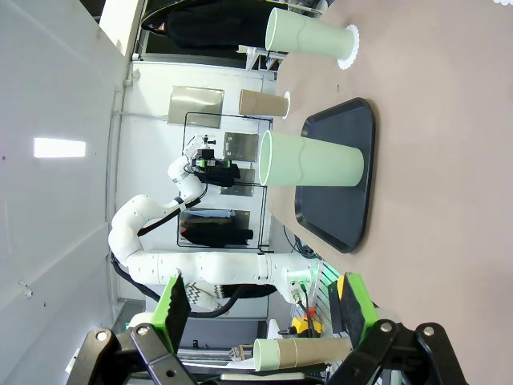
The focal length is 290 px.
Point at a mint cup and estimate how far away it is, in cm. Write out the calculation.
Location: (291, 160)
Endpoints: (311, 138), (311, 185)
Apparent size = 185 - 138 = 47 px
Actual size: about 7.2 cm
Depth = focal length * actual size / apparent size = 290 * 7.2 / 47 = 44.4 cm
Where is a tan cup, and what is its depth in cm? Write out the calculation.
Location: (253, 103)
Endpoints: (263, 115), (264, 93)
Apparent size = sqrt((264 - 263)^2 + (115 - 93)^2) = 22 px
Actual size: about 7.2 cm
Depth = focal length * actual size / apparent size = 290 * 7.2 / 22 = 94.9 cm
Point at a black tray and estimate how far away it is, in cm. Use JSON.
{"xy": [332, 212], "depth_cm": 55.9}
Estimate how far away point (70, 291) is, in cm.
262.4
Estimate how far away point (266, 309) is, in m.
4.796
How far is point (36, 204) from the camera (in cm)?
201.0
